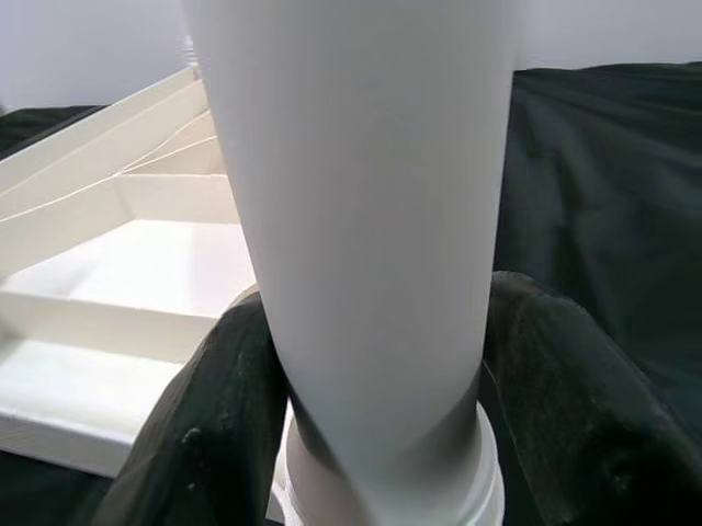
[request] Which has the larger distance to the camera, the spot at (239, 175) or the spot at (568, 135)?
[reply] the spot at (568, 135)
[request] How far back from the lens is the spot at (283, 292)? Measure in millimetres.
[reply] 63 mm
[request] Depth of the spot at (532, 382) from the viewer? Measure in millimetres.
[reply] 67 mm
